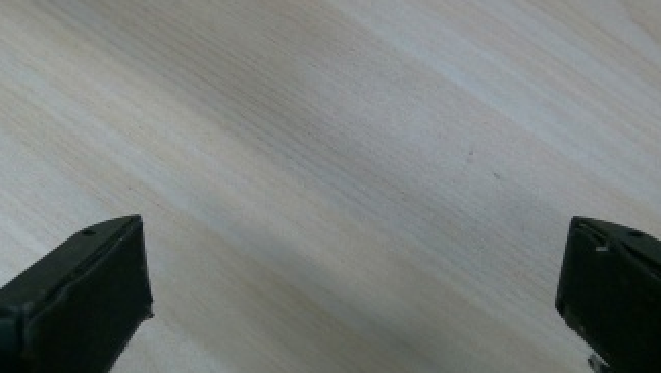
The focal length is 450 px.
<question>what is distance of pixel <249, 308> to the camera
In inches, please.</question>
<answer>Roughly 5.0 inches.</answer>
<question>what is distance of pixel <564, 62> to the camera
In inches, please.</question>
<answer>Roughly 5.8 inches.</answer>
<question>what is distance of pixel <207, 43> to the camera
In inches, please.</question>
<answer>Roughly 5.6 inches.</answer>
